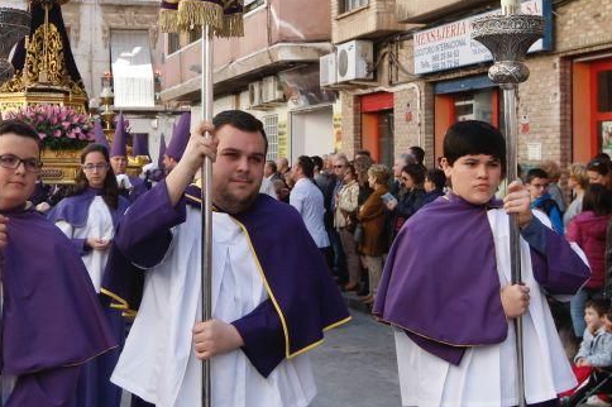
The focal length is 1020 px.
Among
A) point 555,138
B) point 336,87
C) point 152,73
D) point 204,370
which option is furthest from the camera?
point 152,73

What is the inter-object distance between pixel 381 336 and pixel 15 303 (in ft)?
27.0

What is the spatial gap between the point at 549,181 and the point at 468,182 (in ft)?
19.5

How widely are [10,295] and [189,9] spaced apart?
4.54 ft

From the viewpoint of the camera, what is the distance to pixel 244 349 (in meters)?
3.62

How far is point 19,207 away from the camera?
360 cm

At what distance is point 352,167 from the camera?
1420cm

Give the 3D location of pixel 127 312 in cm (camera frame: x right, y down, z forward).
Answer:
(-70, 43, 400)

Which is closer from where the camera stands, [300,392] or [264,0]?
[300,392]

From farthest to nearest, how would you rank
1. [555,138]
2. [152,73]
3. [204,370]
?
1. [152,73]
2. [555,138]
3. [204,370]

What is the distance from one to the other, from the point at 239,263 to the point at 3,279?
864 millimetres

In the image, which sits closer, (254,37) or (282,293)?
(282,293)

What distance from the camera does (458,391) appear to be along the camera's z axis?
3.88m

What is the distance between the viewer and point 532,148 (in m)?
13.6

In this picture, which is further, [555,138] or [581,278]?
[555,138]

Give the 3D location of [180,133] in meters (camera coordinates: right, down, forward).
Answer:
(-0.95, -0.53, 7.63)

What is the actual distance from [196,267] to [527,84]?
10.2m

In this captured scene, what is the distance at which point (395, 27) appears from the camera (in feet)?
55.9

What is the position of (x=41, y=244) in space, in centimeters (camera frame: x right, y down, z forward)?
(-92, 14, 349)

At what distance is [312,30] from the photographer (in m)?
20.5

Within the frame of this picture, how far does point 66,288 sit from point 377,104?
15.5 meters

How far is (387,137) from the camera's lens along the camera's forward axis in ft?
61.7

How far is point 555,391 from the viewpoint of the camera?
383 cm
